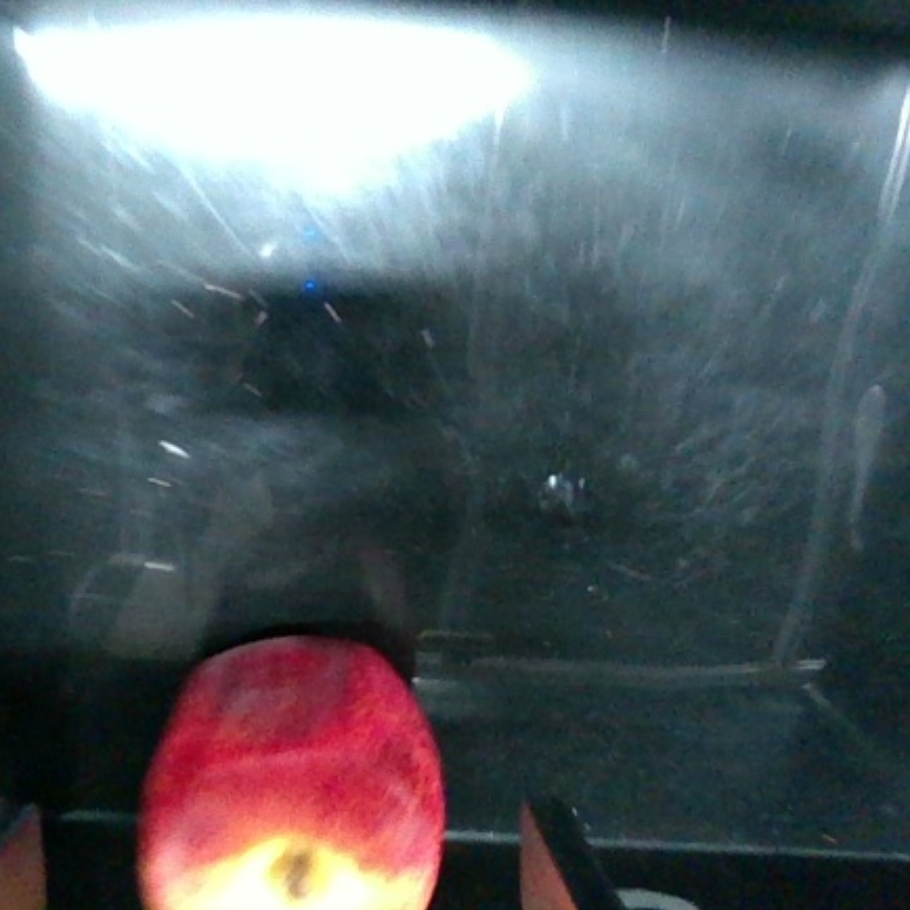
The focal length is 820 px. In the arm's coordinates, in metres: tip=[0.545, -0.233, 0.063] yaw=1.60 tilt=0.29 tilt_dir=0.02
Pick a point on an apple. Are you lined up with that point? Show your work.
Apple: pixel (292, 843)
Going straight down, the gripper lands at: (288, 805)
Error right in the image ≈ 0.002 m
Error up in the image ≈ -0.008 m
Image right, in the arm's axes = (cos(yaw), sin(yaw)) = (cos(1.60), sin(1.60)) = (-0.029, 1.000)
Image up, in the arm's axes = (-sin(yaw), cos(yaw)) = (-1.000, -0.029)
Move = error right × image right + error up × image up = 0.002 × (-0.029, 1.000) + (-0.008) × (-1.000, -0.029) = (0.008, 0.002) m
Goal = tip + move = (0.545, -0.233) + (0.008, 0.002) = (0.553, -0.231) m
Distance to move = √(0.008² + 0.002²) = 0.008 m
Lined up (within 0.02 m)? 0.008 < 0.02, so yes
